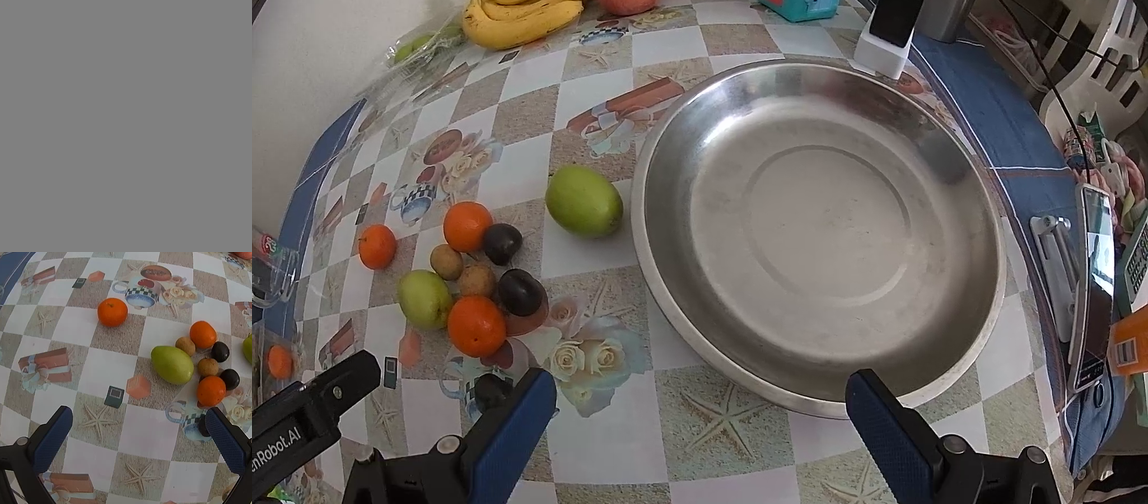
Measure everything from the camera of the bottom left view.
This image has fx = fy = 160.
The width of the big green fruit at pixel (172, 364) is 5cm.
In this image, the depth of the big green fruit at pixel (172, 364) is roughly 16cm.
